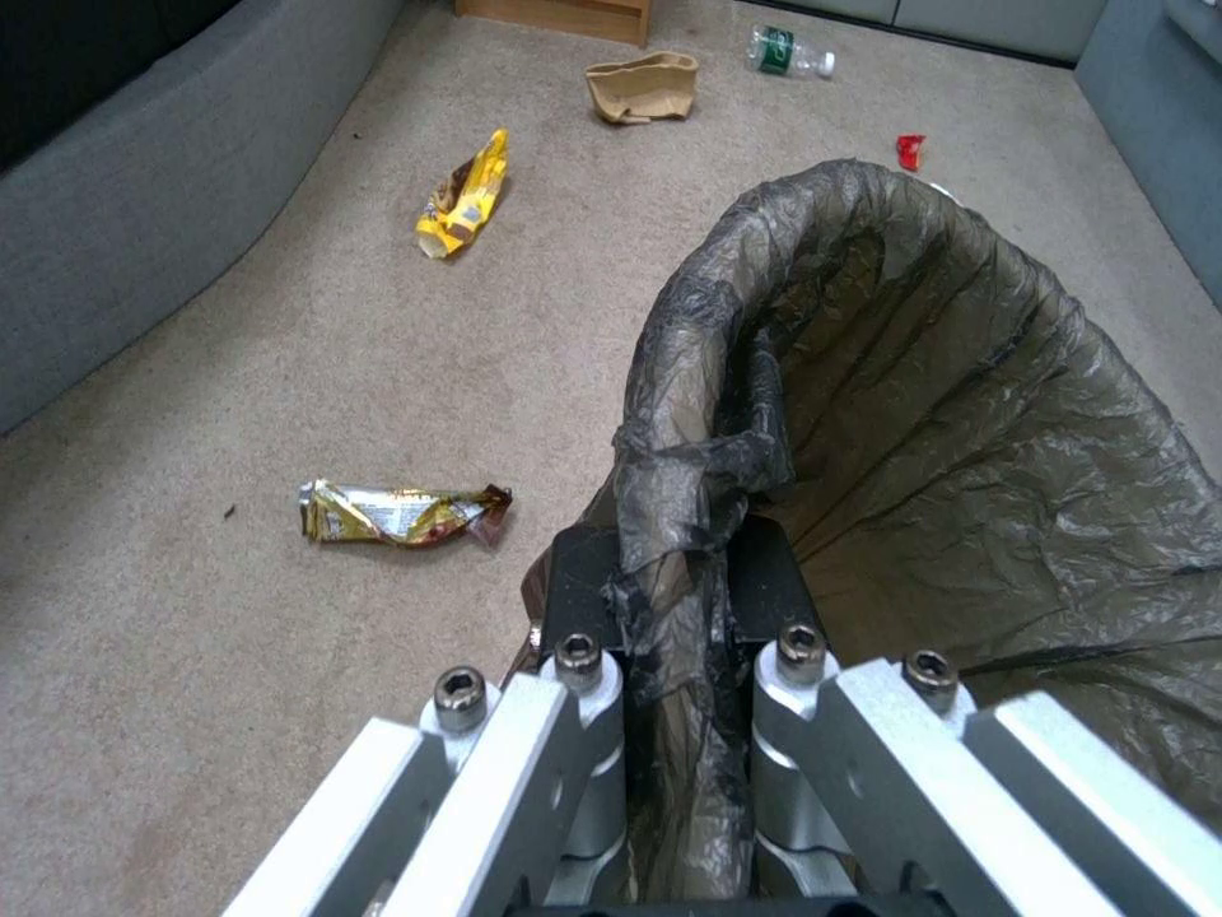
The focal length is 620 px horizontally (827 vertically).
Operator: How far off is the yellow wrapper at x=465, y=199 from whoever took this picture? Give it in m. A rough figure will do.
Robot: about 0.83 meters
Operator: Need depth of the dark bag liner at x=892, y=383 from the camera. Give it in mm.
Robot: about 202 millimeters
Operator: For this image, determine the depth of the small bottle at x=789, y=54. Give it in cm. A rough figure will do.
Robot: about 118 centimeters
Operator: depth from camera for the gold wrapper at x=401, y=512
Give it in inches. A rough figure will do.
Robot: about 22 inches
